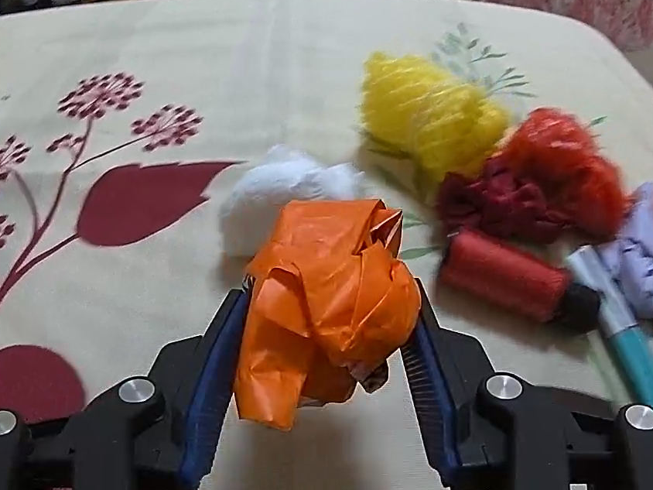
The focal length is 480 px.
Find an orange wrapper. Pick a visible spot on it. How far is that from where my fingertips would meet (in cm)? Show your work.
Where the fingertips would meet: pixel (318, 306), depth ≈ 13.1 cm
Orange wrapper: pixel (336, 303), depth ≈ 9.3 cm
Ahead = object depth − fingertip depth = 9.3 − 13.1 = -3.8 cm
Right of the fingertips ≈ 0.4 cm
Down from the fingertips ≈ -1.1 cm
Straight-line distance = √(ahead² + right² + down²) = √((-3.8)² + 0.4² + (-1.1)²) = 4.0 cm
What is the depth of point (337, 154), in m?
0.247
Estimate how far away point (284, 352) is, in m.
0.091
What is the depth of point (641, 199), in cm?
19.5
